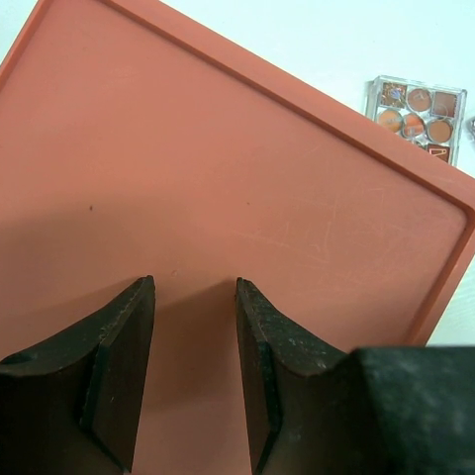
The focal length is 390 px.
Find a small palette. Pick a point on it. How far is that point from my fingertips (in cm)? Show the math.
Where the fingertips would meet: pixel (194, 286), depth ≈ 14.9 cm
Small palette: pixel (419, 111), depth ≈ 29.9 cm
Forward = object depth - fingertip depth = 29.9 - 14.9 = 15.0 cm
Right of the fingertips ≈ 16.8 cm
Down from the fingertips ≈ -11.7 cm
Straight-line distance = √(forward² + right² + down²) = √(15.0² + 16.8² + (-11.7)²) = 25.4 cm
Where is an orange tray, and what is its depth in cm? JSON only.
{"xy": [131, 147], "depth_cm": 15.1}
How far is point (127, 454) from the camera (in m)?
0.10
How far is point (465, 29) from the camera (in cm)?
30.3
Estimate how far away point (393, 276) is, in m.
0.15
